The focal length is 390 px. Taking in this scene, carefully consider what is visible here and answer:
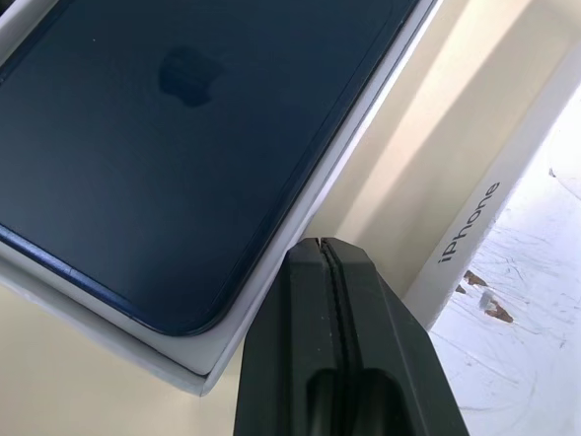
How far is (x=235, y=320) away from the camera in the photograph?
0.277 feet

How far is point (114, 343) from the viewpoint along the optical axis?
8.0 centimetres

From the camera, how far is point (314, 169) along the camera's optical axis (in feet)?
0.318

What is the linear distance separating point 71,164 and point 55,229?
1.6cm

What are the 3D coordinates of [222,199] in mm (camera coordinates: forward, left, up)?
(92, 16, 4)

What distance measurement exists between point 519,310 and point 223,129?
90mm

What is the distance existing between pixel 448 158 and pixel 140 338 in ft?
0.333

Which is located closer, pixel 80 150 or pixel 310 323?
pixel 310 323

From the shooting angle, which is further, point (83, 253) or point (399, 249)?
point (399, 249)

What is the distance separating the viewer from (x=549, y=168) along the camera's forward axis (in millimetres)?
118

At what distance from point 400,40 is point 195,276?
89 mm

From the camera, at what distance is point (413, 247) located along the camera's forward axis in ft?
0.372

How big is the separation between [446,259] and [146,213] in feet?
0.259

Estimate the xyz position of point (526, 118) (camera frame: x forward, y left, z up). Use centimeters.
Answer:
(12.7, -7.7, 3.2)

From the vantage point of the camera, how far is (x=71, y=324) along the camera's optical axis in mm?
79

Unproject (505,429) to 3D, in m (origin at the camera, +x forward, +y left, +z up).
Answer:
(0.094, -0.053, -0.052)

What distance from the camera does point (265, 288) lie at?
0.086 m

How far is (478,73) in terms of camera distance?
0.131 m

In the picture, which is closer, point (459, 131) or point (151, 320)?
point (151, 320)

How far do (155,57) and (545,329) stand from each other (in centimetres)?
12.3

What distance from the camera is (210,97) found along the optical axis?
0.097 meters

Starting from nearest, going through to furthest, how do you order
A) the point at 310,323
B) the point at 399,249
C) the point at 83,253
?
the point at 310,323
the point at 83,253
the point at 399,249

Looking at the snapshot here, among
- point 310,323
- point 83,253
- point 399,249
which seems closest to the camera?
point 310,323
